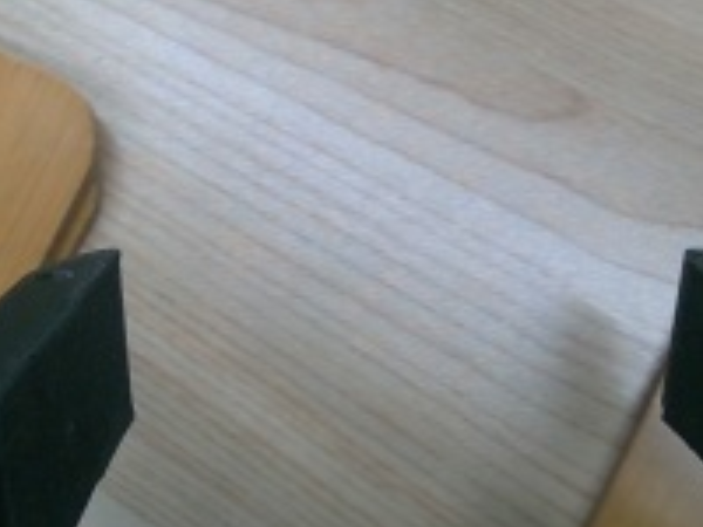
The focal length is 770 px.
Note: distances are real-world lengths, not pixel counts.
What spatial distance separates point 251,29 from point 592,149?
62 millimetres

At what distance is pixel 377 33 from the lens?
0.433 feet

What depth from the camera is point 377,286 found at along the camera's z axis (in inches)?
4.89

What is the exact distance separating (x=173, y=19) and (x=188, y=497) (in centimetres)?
8.1

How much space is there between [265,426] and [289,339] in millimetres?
14

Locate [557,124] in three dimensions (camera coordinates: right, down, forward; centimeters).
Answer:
(3.4, -2.3, 12.8)

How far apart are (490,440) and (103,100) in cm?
8.6

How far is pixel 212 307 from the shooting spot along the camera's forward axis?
0.409 feet

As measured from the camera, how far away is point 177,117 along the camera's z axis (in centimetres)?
13.1

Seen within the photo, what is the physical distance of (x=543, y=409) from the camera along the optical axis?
0.394ft

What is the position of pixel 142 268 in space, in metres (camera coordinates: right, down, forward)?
(-0.035, 0.001, 0.126)

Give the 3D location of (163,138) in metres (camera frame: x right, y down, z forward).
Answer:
(-0.032, -0.021, 0.130)

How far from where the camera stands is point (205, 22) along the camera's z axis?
133 millimetres

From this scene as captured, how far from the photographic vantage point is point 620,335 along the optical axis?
0.399 ft

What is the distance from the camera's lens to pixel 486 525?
11.7cm

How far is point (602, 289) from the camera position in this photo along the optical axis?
123mm

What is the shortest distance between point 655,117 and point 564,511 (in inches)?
2.58
